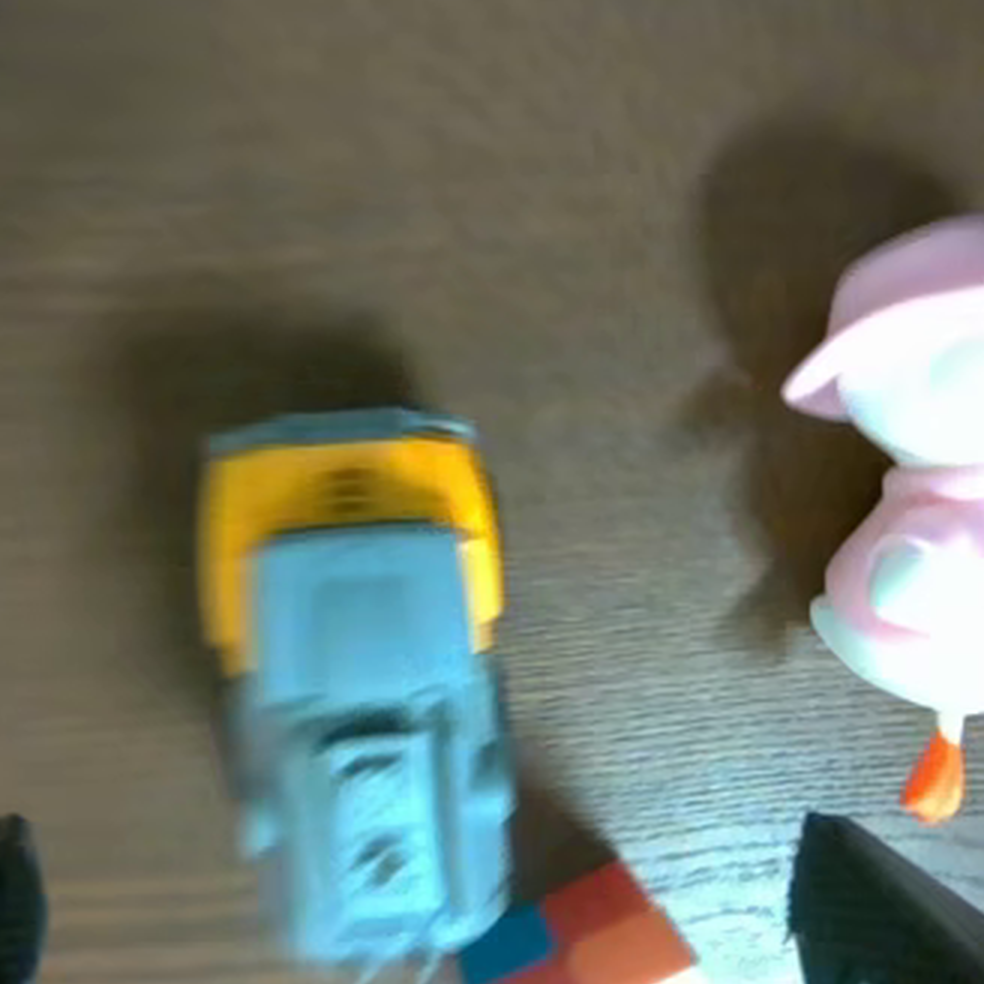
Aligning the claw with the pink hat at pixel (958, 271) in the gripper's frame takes 11 centimeters to the right and 4 centimeters up.
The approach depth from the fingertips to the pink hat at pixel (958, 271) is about 12 centimeters.
